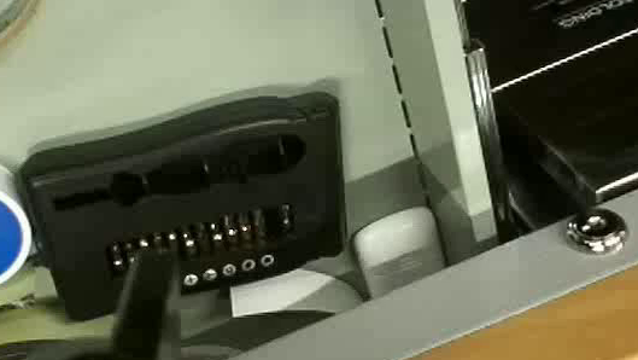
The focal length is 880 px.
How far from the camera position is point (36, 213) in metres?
0.34

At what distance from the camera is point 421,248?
40.2cm

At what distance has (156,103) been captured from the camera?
1.138 feet

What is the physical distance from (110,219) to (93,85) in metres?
0.05

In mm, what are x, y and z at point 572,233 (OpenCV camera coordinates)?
(95, 21, 342)

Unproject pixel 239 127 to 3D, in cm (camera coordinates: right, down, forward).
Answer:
(-3.1, -2.0, 34.5)

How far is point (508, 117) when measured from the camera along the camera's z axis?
39.5 cm

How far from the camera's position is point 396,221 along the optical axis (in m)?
0.40

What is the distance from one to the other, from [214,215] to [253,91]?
0.174 feet

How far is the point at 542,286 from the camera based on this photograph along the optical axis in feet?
1.08

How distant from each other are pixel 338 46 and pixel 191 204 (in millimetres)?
86

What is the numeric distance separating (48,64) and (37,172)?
0.04m

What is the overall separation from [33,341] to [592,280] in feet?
0.75

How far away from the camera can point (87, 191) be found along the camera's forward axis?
33.8 centimetres

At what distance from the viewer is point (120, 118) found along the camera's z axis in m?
0.34

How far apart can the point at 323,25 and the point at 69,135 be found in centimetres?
10.8

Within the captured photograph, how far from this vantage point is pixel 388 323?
1.084ft

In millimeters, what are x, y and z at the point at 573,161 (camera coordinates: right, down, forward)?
(102, -7, 367)
